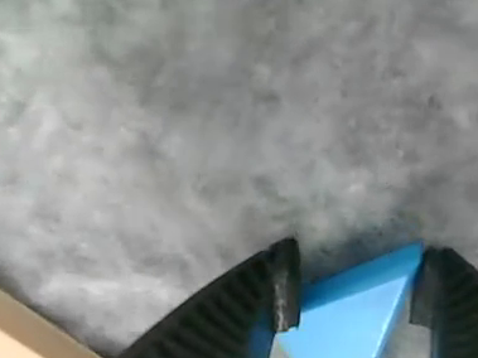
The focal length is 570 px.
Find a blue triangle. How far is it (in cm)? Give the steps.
Location: (348, 335)
Endpoints: (303, 302), (386, 342)
Apparent size = √((386 − 303)² + (342 − 302)²) = 92 px
True size ≈ 1.8 cm
Depth = focal length × true size / apparent size = 570 × 1.8 / 92 = 11.2 cm
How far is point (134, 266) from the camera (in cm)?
12.4
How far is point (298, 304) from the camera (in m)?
0.11
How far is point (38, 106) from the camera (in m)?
0.11
